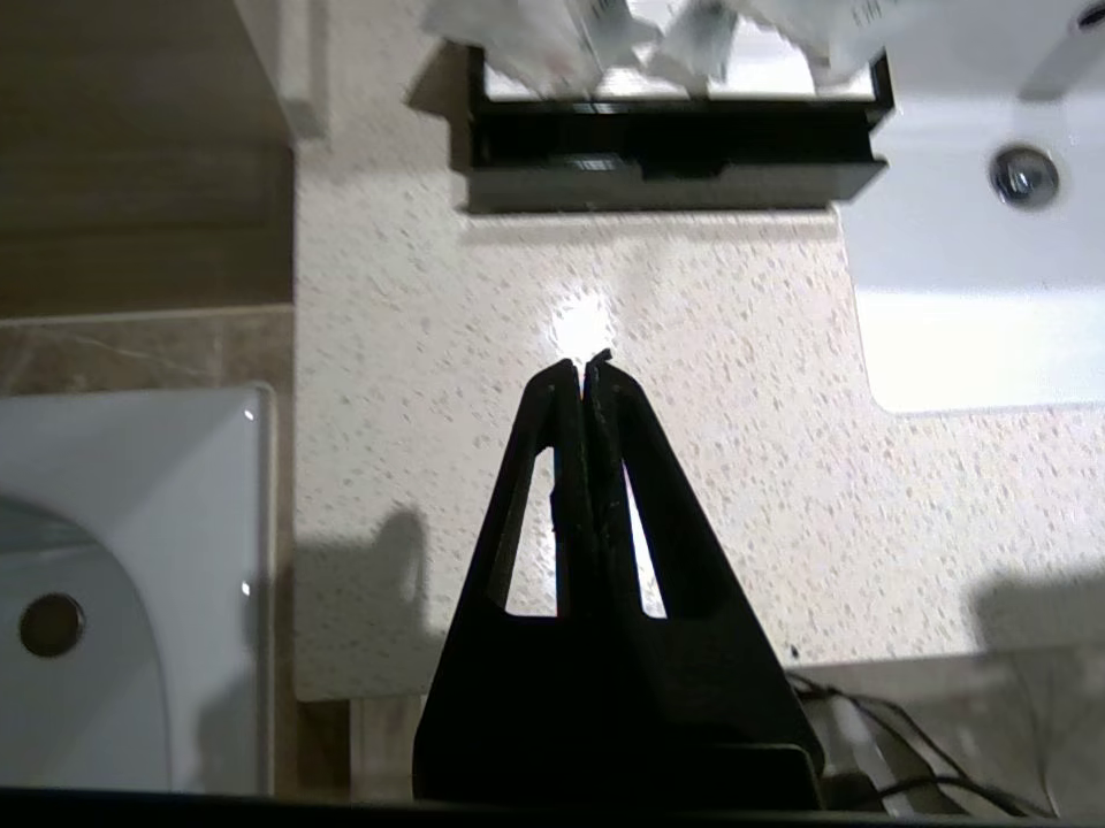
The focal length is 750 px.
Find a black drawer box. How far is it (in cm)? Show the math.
Location: (627, 153)
Edges: (470, 131), (871, 131)
Apparent size = 871 - 470 = 401 px
True size ≈ 21.1 cm
Depth = focal length * true size / apparent size = 750 * 21.1 / 401 = 39.5 cm
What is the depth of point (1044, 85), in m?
0.589
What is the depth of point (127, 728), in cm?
95.2
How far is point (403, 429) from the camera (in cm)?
39.9
